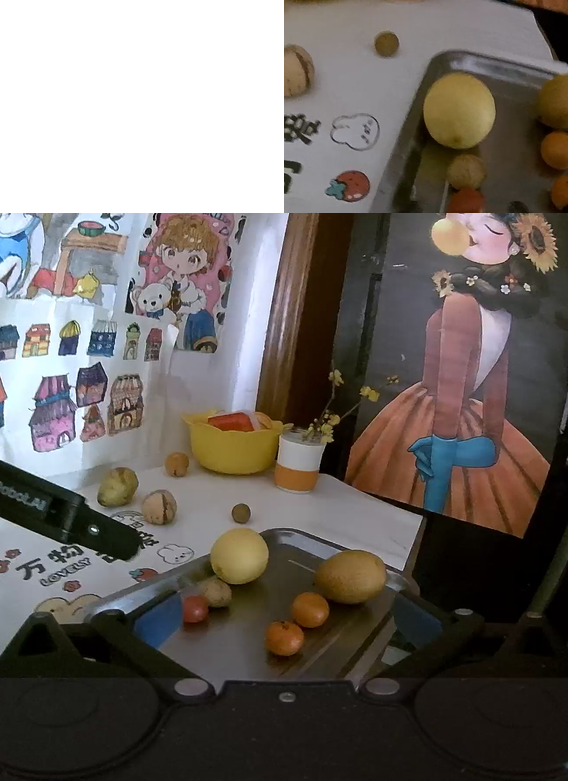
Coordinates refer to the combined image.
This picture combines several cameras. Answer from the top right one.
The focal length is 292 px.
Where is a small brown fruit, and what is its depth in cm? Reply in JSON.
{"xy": [468, 171], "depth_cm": 19.8}
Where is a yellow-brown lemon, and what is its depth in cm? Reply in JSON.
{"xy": [567, 99], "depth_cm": 25.1}
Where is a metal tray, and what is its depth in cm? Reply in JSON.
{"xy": [512, 162], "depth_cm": 23.9}
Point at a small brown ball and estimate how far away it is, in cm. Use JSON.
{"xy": [385, 43], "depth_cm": 29.8}
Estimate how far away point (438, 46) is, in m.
0.349
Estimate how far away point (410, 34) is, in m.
0.353
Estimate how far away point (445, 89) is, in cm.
21.4
